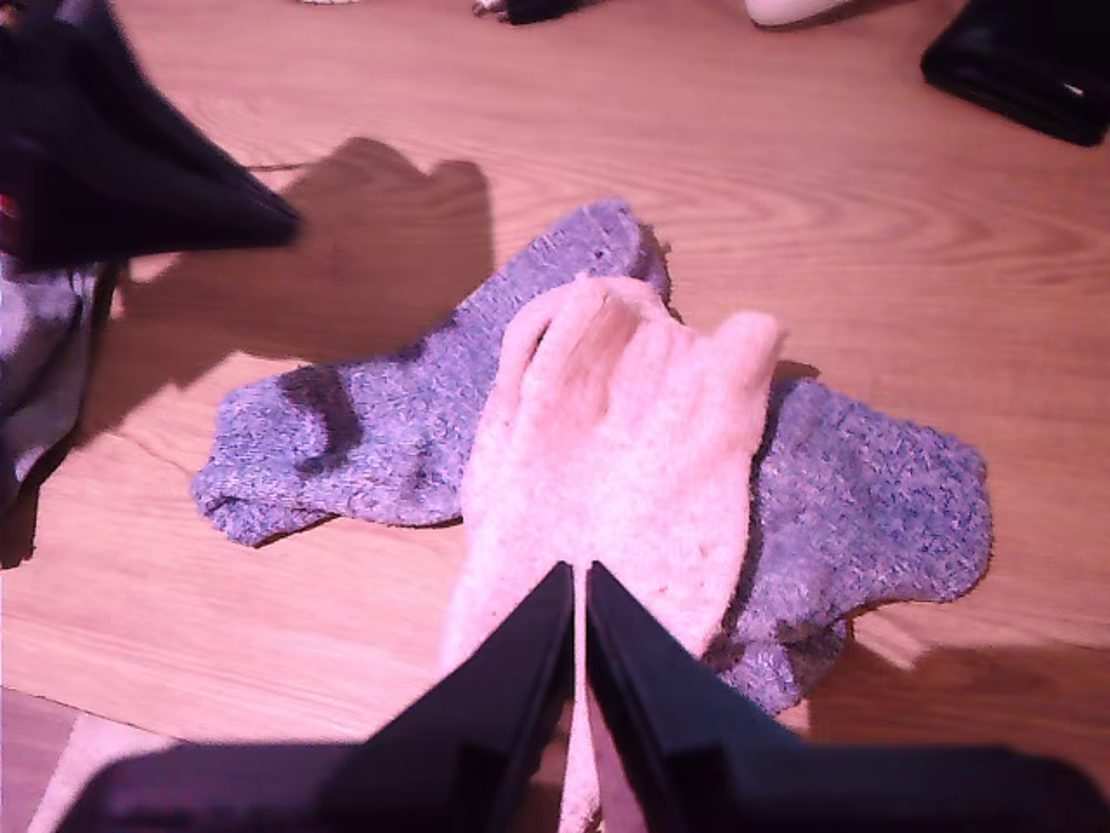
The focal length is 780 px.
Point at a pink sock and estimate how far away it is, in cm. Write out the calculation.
Location: (616, 436)
Endpoints: (466, 519), (734, 592)
Size in the image = sqrt((734 - 466)^2 + (592 - 519)^2) = 278 px
Physical size: about 9.8 cm
Depth = focal length * physical size / size in the image = 780 * 9.8 / 278 = 27.5 cm
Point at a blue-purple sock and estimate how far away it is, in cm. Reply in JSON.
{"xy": [349, 436], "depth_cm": 34.4}
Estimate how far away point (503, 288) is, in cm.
36.5
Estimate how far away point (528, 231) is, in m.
0.391
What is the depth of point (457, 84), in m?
0.443
